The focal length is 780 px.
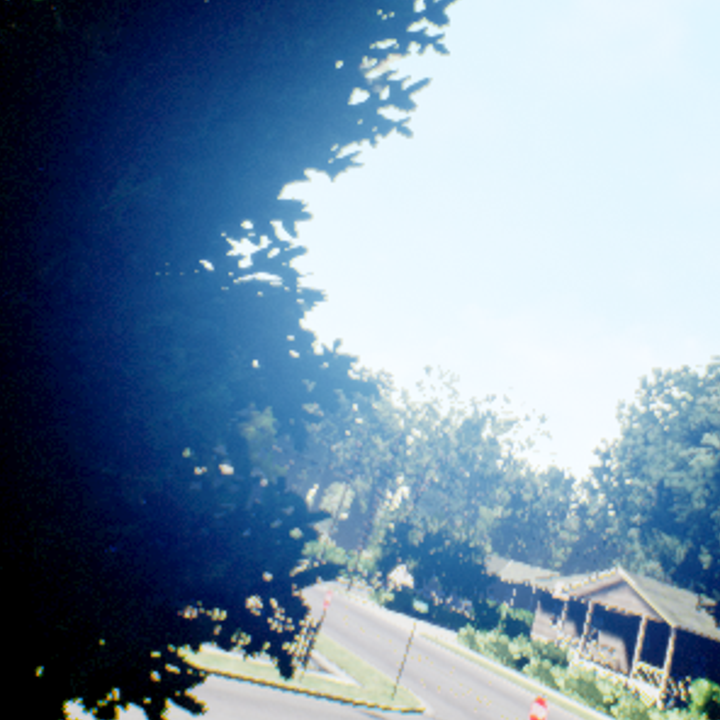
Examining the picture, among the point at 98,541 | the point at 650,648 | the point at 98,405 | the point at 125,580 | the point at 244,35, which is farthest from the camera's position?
the point at 650,648

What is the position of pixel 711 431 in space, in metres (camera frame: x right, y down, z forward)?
(13.64, 2.81, 28.84)

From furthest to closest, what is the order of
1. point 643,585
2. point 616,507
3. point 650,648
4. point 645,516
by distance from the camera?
point 650,648
point 643,585
point 616,507
point 645,516

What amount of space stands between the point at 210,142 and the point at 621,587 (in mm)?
47303

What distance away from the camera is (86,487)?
556 cm

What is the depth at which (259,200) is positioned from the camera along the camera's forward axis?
6994mm

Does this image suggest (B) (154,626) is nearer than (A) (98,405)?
No

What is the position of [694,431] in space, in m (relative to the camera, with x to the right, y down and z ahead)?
(13.60, 2.93, 30.33)

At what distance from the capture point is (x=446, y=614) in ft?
201

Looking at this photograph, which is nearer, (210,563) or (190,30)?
(210,563)

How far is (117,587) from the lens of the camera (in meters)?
7.21

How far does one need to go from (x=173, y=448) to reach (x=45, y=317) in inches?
68.0

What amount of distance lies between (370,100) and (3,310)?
4194 mm

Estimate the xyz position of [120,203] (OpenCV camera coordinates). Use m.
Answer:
(-1.58, -1.11, 5.64)

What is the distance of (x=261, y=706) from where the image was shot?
1894 centimetres

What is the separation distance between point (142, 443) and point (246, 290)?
1.96m

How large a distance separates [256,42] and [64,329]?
2625 millimetres

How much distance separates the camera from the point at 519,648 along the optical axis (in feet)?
138

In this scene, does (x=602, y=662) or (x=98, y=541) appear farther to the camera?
(x=602, y=662)

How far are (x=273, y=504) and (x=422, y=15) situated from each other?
5.64 meters

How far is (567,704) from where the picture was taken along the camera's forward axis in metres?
34.1

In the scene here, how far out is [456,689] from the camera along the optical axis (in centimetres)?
2973

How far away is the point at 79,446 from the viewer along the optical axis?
20.1 feet
